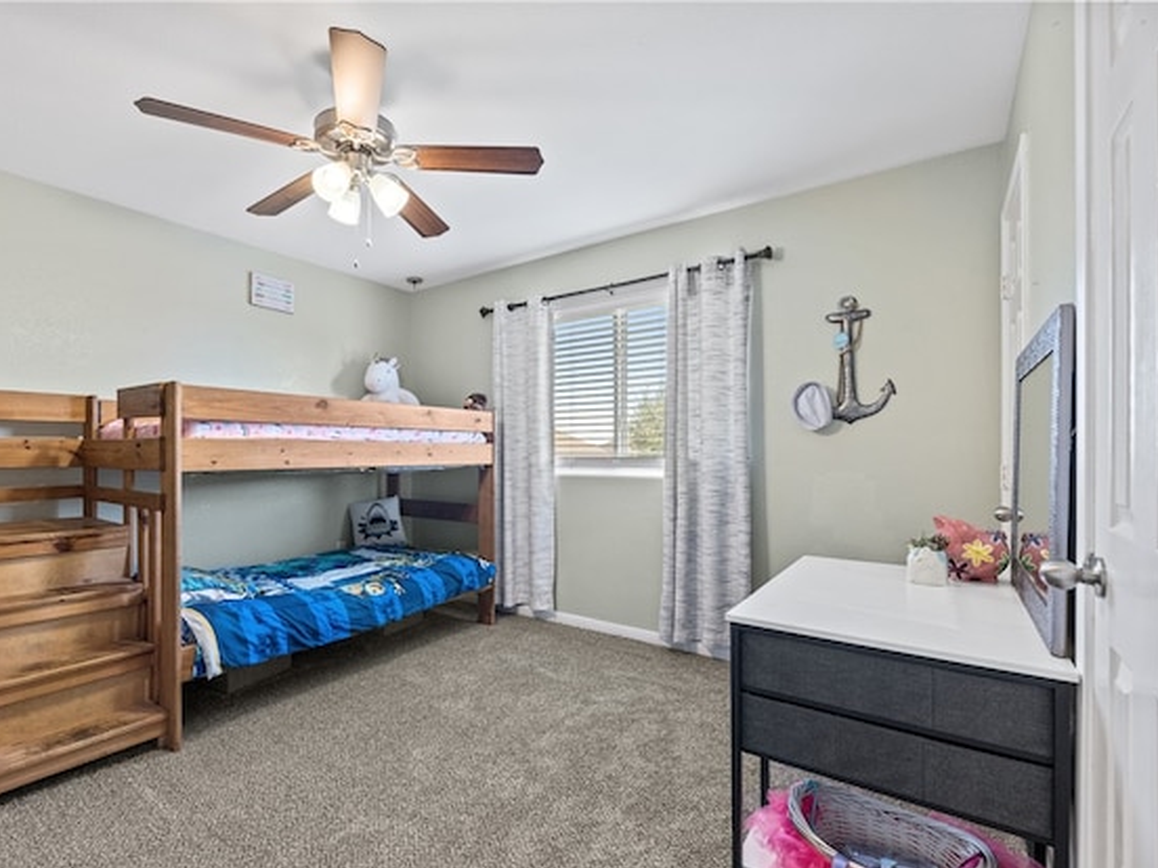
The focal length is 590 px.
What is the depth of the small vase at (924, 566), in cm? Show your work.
Edges: (905, 566), (948, 566)
True size ≈ 12.4 cm
Size in the image = 948 − 905 = 43 px
Depth = focal length × true size / size in the image = 590 × 12.4 / 43 = 170.1 cm
